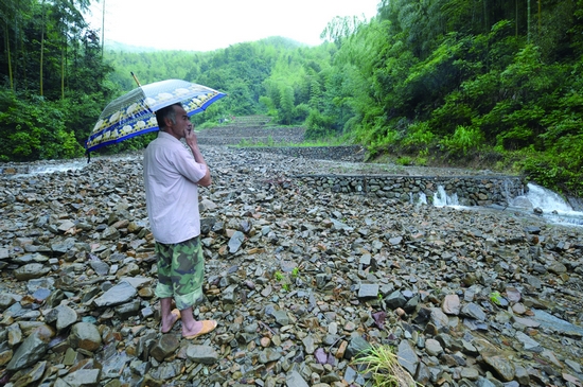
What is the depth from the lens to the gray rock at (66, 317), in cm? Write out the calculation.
Edge pixels: (61, 305), (61, 330)
Physical span across the line of sight ≈ 20.4 cm
Span in pixels = 330 - 305 = 25 px
Focal length ≈ 250 px
Distance from the camera = focal length * physical span / span in pixels = 250 * 20.4 / 25 = 204.0 cm
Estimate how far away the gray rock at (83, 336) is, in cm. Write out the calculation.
Edge pixels: (69, 337), (101, 337)
Physical span across the line of sight ≈ 23.9 cm
Span in pixels = 101 - 69 = 32 px
Distance from the camera = focal length * physical span / span in pixels = 250 * 23.9 / 32 = 186.7 cm
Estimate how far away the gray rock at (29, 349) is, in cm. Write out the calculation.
Edge pixels: (40, 336), (6, 369)
Physical span across the line of sight ≈ 32.8 cm
Span in pixels = sqrt((40 - 6)^2 + (369 - 336)^2) = 47 px
Distance from the camera = focal length * physical span / span in pixels = 250 * 32.8 / 47 = 174.5 cm
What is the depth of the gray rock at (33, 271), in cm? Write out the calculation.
Edge pixels: (14, 275), (49, 267)
Physical span across the line of sight ≈ 37.8 cm
Span in pixels = sqrt((49 - 14)^2 + (275 - 267)^2) = 36 px
Distance from the camera = focal length * physical span / span in pixels = 250 * 37.8 / 36 = 262.5 cm
